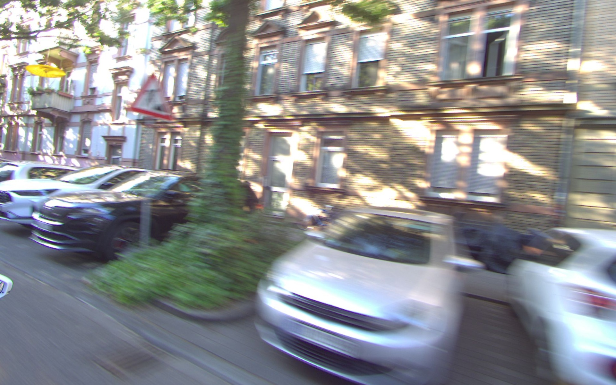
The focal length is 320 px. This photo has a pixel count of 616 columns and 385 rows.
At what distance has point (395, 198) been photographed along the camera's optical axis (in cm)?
1029

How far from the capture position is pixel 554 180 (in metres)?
8.34

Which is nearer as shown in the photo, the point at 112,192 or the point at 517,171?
the point at 112,192

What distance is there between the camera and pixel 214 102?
470cm

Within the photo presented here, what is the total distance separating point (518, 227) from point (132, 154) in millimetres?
17917

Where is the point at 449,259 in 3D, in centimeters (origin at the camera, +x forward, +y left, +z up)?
(328, -145, -58)

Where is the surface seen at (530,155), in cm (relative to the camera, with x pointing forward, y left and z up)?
(862, -602, 119)

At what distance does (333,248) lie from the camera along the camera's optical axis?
361 cm

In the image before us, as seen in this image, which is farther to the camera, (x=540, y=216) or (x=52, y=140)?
(x=52, y=140)

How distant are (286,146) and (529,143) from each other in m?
8.11

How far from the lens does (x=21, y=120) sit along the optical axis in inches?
956

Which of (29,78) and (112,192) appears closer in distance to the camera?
(112,192)

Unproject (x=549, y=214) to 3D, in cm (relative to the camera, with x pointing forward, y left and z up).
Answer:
(835, -634, -35)

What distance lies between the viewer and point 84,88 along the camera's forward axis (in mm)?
20346

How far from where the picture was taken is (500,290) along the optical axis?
6173mm

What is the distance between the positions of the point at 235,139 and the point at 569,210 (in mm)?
8729

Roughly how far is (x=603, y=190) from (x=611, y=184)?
0.20 m

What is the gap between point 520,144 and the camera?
344 inches

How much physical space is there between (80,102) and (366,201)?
66.7 ft

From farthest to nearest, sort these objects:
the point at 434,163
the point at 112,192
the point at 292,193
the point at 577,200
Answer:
the point at 292,193 → the point at 434,163 → the point at 577,200 → the point at 112,192

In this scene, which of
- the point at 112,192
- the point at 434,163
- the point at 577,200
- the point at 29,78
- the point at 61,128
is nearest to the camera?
the point at 112,192

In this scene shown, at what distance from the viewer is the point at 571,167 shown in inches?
327

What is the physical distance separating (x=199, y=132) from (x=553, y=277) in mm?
14409
